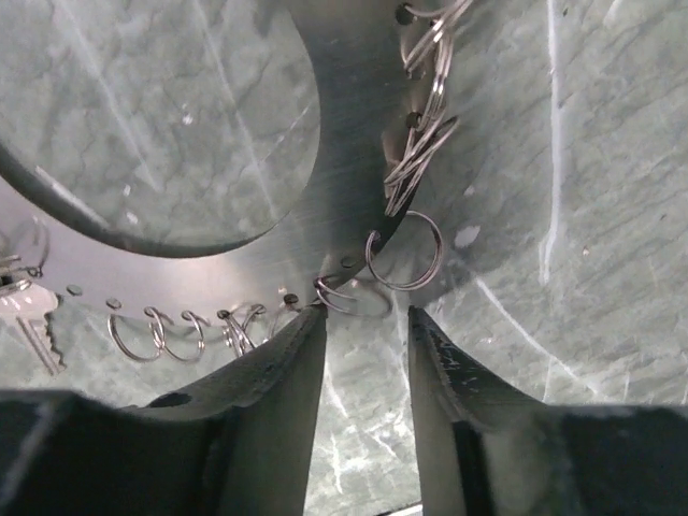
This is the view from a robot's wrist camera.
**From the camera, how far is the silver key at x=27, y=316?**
Roughly 16.3 cm

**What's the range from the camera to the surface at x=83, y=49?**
Roughly 11.0 cm

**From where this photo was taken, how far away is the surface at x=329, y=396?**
Roughly 18.4 cm

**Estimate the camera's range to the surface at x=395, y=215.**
Roughly 13.0 cm

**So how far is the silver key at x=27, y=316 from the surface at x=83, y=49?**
Roughly 9.7 cm

